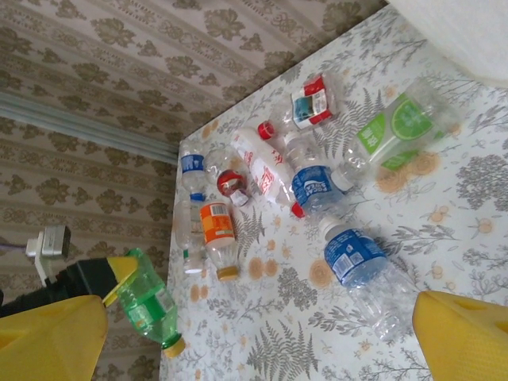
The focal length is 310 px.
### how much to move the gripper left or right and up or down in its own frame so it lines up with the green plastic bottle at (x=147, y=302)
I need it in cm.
left by 14.7 cm, then down by 24.1 cm

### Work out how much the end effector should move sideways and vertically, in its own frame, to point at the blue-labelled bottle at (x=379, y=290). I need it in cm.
right by 15.6 cm, then down by 20.6 cm

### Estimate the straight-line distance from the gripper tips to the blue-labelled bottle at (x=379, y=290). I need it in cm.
approximately 34.4 cm

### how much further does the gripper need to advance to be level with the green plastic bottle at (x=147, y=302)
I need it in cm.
approximately 24.5 cm

